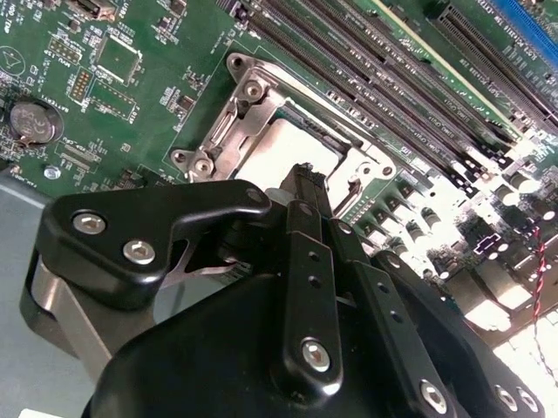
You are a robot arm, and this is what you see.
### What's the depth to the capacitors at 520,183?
approx. 0.182 metres

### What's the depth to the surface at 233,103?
approx. 0.160 metres

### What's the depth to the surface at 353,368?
approx. 0.073 metres

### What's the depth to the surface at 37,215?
approx. 0.181 metres

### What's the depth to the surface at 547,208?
approx. 0.190 metres

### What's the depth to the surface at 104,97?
approx. 0.164 metres

